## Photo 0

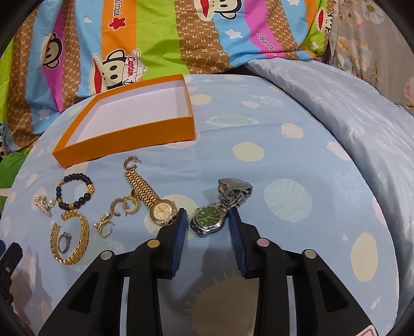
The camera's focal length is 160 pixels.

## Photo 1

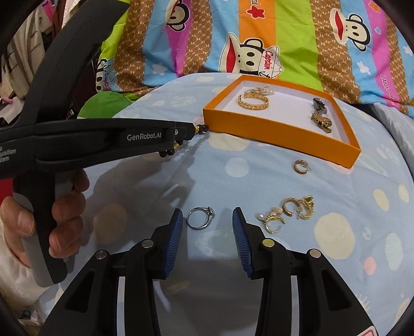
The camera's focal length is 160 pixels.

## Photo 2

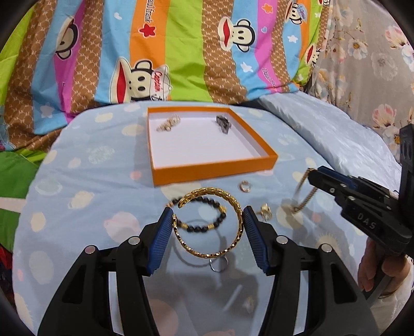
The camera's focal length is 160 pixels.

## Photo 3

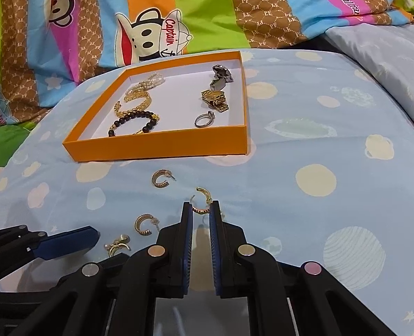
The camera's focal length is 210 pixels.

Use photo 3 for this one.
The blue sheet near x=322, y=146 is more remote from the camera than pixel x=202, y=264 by 4.7 cm.
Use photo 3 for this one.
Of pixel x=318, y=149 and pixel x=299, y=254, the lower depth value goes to pixel x=299, y=254.
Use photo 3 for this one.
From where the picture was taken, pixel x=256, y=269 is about 7.1 cm away.
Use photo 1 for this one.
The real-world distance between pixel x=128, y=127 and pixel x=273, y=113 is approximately 23.5 cm.
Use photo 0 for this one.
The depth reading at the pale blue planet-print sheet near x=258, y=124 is 20.9 cm.
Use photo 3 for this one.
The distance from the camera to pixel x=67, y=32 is 50.5 cm.
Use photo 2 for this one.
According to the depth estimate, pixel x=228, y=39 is 51.8 cm from the camera.
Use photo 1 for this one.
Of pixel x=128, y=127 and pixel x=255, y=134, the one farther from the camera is pixel x=255, y=134.
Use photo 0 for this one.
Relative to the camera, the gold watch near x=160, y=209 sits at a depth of 12.6 cm.
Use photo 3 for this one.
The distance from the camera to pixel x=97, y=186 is 19.9 cm.
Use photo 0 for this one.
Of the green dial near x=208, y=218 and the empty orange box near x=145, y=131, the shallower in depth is the green dial.
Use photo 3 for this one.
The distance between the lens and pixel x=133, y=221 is 16.4 cm.
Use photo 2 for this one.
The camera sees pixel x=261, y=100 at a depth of 54.7 cm.
